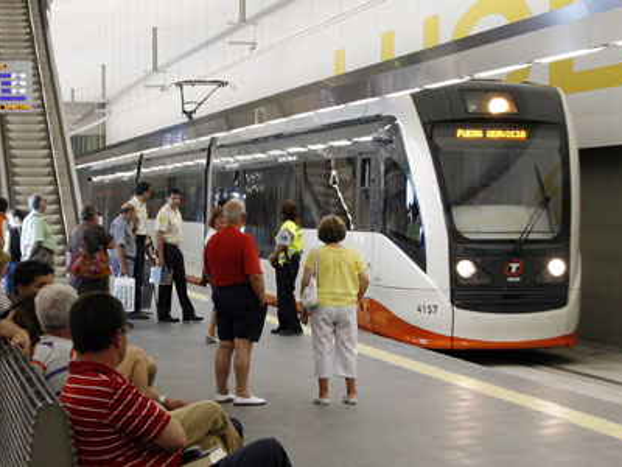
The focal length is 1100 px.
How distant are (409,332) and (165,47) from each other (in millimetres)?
26246

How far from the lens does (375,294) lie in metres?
13.1

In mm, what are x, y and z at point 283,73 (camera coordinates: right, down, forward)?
(-690, -4008, 27759)

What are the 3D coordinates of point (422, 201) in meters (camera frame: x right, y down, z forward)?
(1.22, -0.35, 12.32)

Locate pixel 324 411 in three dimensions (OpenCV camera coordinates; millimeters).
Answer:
(94, 1313, 8169)

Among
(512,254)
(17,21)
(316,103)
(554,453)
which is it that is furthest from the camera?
(17,21)

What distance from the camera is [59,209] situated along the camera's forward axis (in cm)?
1894

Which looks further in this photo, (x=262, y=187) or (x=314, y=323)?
(x=262, y=187)

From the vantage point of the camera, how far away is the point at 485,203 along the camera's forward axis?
12444 millimetres

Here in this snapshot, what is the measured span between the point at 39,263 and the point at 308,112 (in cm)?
836

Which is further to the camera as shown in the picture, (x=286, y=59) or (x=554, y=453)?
(x=286, y=59)

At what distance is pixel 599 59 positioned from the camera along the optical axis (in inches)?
568

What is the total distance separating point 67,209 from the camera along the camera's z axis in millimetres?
18768

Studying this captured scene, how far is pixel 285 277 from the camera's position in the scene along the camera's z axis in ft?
41.2

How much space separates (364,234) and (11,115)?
10984 mm

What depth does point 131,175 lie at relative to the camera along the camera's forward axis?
88.8 feet

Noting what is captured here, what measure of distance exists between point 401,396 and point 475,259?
3667mm

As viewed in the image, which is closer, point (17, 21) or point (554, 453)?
point (554, 453)

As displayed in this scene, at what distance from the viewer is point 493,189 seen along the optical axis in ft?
41.0

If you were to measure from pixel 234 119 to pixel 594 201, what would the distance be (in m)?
6.41

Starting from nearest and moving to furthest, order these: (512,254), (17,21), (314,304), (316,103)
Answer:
(314,304) < (512,254) < (316,103) < (17,21)

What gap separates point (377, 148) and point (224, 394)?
207 inches

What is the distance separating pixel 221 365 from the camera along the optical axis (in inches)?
330
